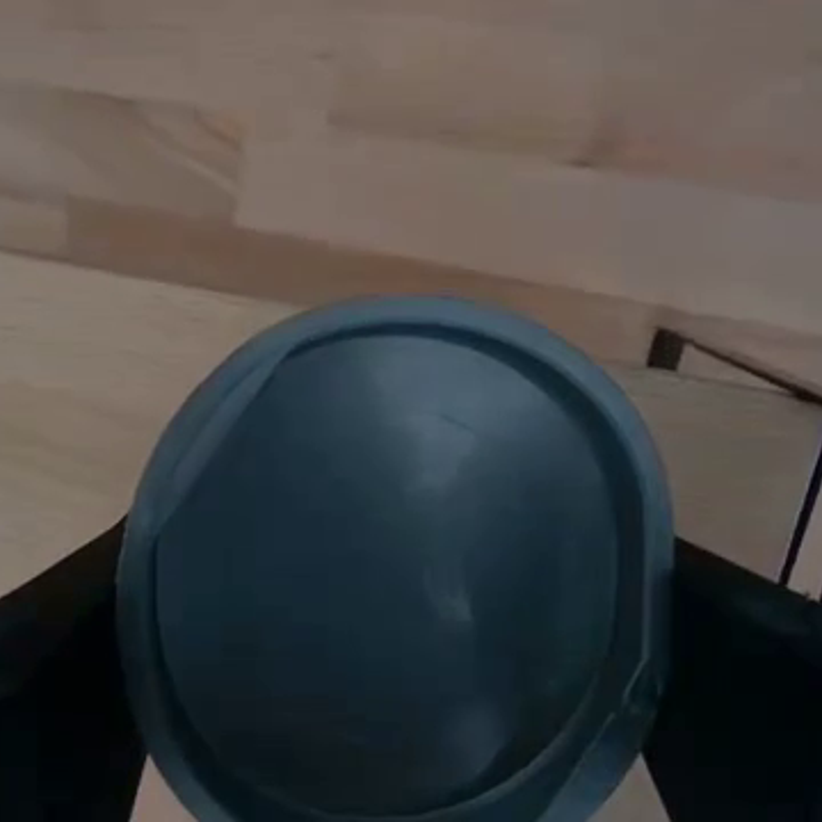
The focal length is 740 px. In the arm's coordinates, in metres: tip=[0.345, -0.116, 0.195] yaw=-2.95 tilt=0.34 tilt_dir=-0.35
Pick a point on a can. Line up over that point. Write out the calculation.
Can: at (396, 560)
Going straight down, the gripper lands at: (402, 546)
Error right in the image ≈ 0.003 m
Error up in the image ≈ 0.006 m
Image right, in the arm's axes = (cos(yaw), sin(yaw)) = (cos(-2.95), sin(-2.95)) = (-0.982, -0.190)
Image up, in the arm's axes = (-sin(yaw), cos(yaw)) = (0.190, -0.982)
Move = error right × image right + error up × image up = 0.003 × (-0.982, -0.190) + 0.006 × (0.190, -0.982) = (-0.002, -0.006) m
New position = tip + move = (0.345, -0.116) + (-0.002, -0.006) = (0.343, -0.122) m
Length of the move = √((-0.002)² + (-0.006)²) = 0.006 m
Lined up to begin with (within 0.02 m)? 0.006 < 0.02, so yes
